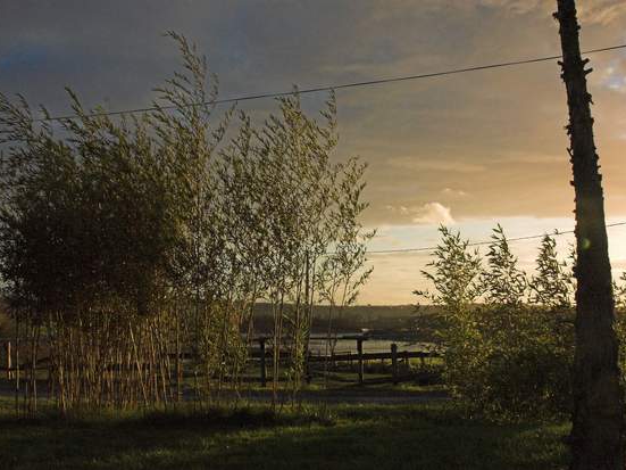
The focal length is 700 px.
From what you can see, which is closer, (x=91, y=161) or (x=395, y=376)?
(x=91, y=161)

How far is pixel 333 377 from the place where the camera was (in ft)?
89.6

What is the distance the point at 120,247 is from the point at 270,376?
1420 cm

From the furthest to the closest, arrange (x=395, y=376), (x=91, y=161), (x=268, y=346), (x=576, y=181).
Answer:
1. (x=268, y=346)
2. (x=395, y=376)
3. (x=91, y=161)
4. (x=576, y=181)

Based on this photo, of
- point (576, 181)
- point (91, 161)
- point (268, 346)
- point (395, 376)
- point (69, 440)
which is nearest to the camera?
point (576, 181)

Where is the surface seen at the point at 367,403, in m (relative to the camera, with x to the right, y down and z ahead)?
(1.39, 4.29, 17.76)

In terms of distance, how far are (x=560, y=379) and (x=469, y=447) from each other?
9.48ft

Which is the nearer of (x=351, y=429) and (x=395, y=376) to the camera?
(x=351, y=429)

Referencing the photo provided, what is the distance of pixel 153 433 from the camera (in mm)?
12028

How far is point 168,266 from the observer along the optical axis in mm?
13520

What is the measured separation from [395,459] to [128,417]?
20.3 ft

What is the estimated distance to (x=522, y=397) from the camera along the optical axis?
40.3ft

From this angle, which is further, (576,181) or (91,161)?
(91,161)

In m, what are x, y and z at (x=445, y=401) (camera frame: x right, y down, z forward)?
(3.33, 4.16, 17.47)

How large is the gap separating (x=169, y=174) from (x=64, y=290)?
3069 mm

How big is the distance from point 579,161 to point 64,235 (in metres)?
9.83

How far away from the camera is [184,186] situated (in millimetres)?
13482

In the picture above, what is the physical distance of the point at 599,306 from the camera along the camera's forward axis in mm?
7474

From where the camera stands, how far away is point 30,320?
48.4ft

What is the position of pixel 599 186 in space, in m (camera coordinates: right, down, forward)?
(3.15, -0.54, 7.67)

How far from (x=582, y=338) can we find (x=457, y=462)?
2679 millimetres

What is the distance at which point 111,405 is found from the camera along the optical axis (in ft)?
49.1

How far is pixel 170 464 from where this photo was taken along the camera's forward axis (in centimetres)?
945
